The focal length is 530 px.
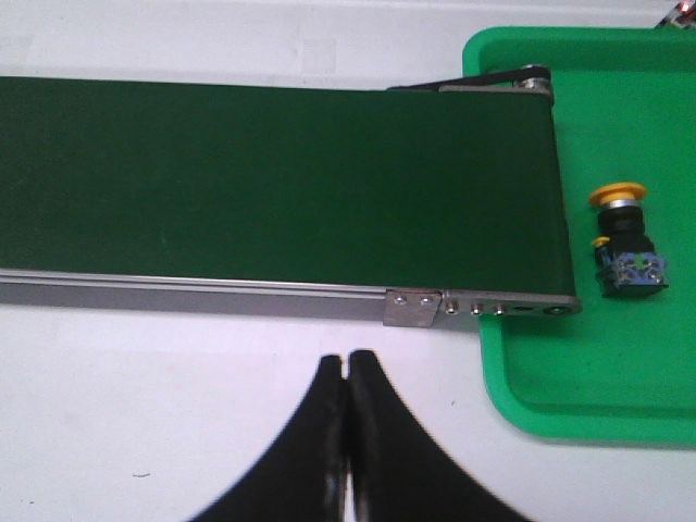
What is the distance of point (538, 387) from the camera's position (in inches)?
13.95

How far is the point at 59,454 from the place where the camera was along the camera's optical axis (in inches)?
13.56

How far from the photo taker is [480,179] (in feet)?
1.129

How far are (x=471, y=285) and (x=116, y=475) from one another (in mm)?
250

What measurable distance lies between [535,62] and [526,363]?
255mm

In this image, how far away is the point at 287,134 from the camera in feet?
1.181

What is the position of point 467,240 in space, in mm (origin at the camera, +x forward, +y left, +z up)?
(327, -75, 5)

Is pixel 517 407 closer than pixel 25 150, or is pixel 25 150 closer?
pixel 517 407

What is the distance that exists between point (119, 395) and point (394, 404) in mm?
321

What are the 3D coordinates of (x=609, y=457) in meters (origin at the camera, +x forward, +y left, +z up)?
(0.336, -0.165, -0.130)

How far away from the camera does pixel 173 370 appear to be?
36.6 centimetres

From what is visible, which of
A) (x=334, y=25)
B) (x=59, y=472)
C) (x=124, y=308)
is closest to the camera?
(x=59, y=472)

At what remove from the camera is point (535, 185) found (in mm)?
342

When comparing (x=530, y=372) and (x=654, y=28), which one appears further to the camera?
(x=654, y=28)

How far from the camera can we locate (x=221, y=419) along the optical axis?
0.353m

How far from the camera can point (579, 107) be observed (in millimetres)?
448

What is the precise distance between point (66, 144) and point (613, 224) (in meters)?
0.375

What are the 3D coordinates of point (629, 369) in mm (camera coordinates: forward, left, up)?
(359, -189, -80)

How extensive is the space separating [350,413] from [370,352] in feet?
0.081

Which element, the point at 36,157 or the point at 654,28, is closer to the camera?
the point at 36,157

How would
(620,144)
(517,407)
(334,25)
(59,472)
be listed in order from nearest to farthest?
1. (517,407)
2. (59,472)
3. (620,144)
4. (334,25)

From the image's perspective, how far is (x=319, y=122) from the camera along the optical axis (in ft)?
1.194

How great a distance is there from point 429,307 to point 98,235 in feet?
0.680
